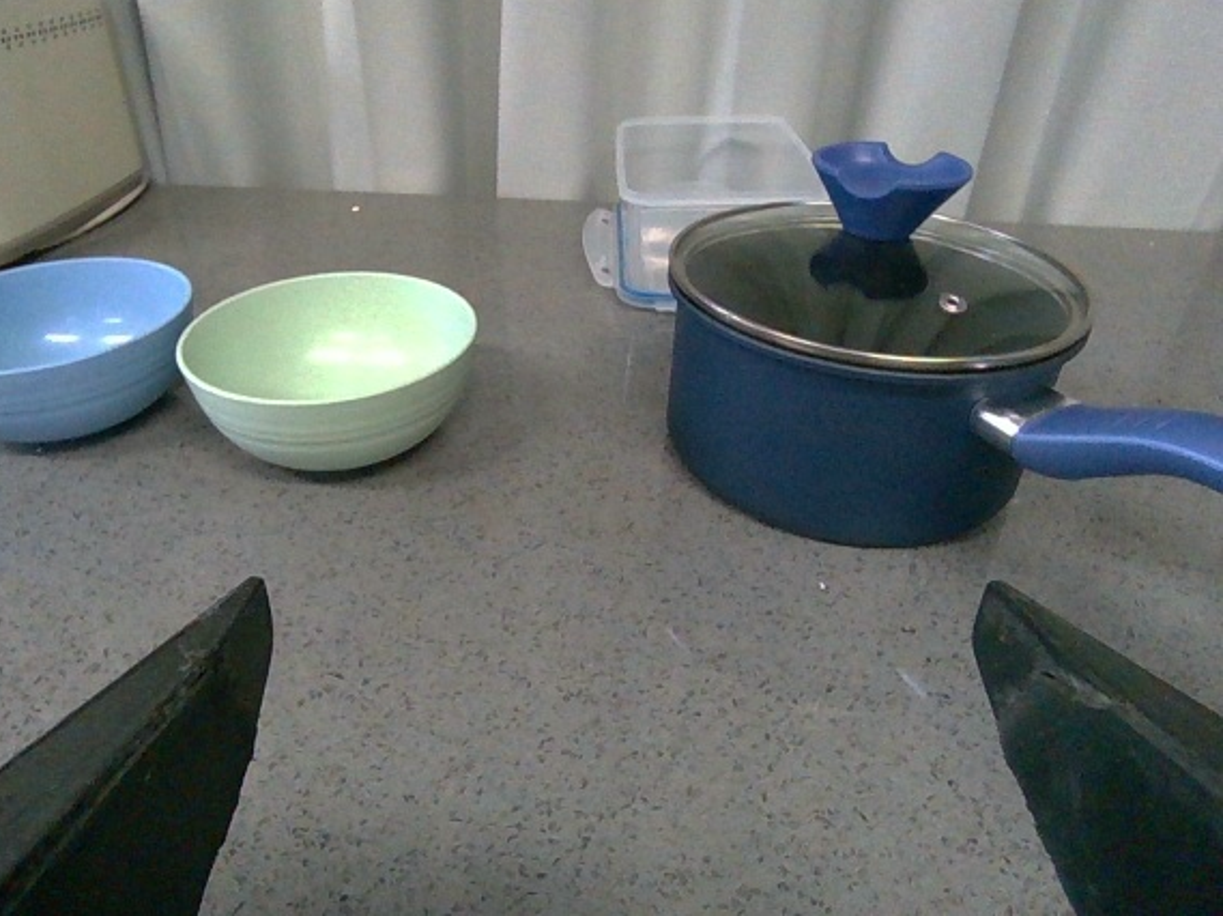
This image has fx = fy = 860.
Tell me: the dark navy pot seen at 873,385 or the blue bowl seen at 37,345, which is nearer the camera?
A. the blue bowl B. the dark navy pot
B.
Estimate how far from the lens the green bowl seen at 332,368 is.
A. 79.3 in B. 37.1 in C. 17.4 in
C.
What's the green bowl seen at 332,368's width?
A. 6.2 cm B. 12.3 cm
B.
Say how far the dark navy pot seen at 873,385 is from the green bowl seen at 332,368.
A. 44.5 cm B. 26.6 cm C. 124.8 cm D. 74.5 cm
B.
